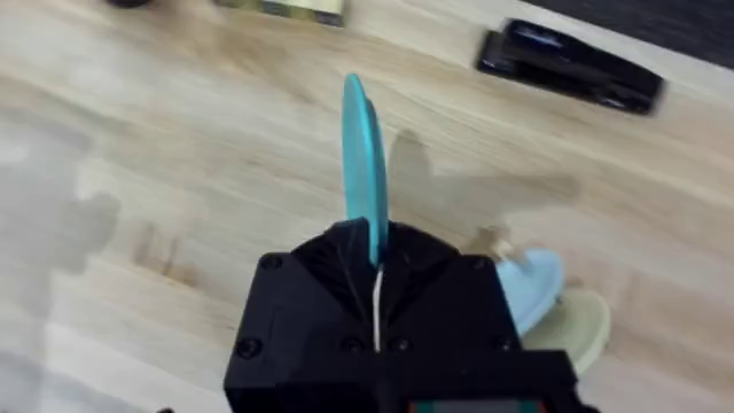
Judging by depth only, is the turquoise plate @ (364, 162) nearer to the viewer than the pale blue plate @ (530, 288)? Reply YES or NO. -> YES
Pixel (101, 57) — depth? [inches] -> approximately 18.5 in
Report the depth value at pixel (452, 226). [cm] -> approximately 43.3 cm
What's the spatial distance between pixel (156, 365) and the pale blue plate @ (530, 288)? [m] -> approximately 0.387 m
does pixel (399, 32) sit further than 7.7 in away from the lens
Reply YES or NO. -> YES
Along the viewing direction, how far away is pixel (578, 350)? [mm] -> approximately 314 mm
